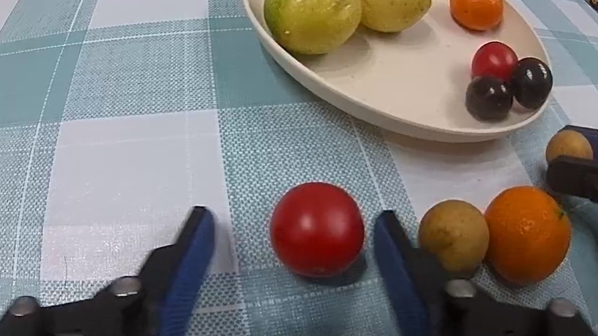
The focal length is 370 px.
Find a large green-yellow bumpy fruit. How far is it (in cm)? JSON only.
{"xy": [311, 2], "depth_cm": 15.4}
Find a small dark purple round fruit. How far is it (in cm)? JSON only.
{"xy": [486, 96], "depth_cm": 16.3}
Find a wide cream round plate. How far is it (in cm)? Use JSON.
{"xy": [403, 82], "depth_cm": 18.7}
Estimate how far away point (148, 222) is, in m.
0.125
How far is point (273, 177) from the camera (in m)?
0.145
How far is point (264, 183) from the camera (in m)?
0.143
